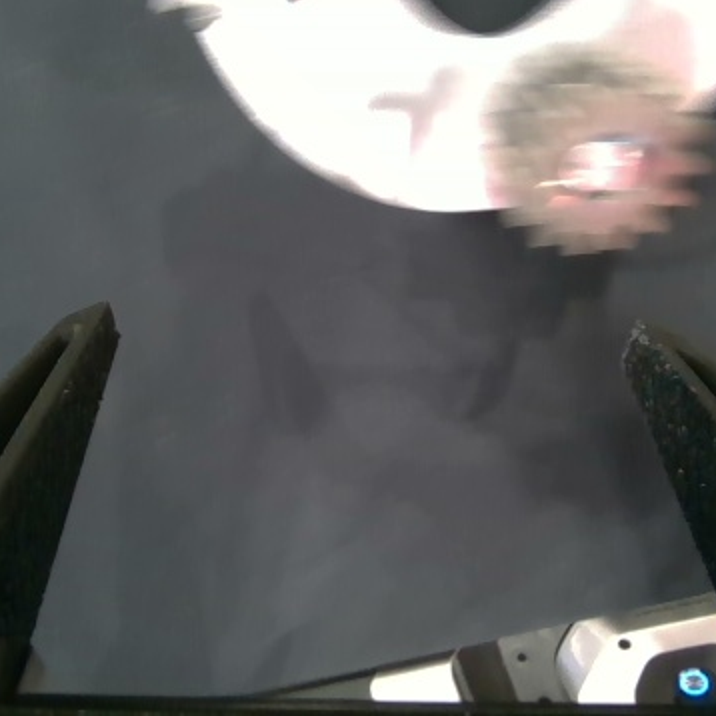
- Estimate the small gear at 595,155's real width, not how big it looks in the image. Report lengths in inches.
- 1.8 in
